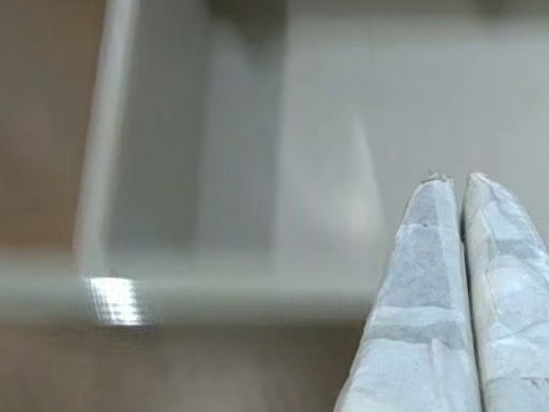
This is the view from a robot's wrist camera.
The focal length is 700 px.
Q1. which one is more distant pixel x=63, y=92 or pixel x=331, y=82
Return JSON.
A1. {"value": "pixel x=63, y=92"}

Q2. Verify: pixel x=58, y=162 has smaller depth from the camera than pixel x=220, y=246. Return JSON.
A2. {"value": false}

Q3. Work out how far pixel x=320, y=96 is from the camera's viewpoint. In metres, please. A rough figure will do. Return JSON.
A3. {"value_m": 0.59}

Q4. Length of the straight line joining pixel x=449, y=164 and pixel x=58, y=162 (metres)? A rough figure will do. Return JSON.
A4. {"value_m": 0.70}

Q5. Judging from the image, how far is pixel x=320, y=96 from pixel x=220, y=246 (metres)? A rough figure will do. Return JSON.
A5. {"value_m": 0.15}

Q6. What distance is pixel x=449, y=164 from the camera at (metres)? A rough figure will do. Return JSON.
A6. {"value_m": 0.55}

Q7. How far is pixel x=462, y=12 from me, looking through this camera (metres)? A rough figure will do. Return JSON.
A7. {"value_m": 0.58}

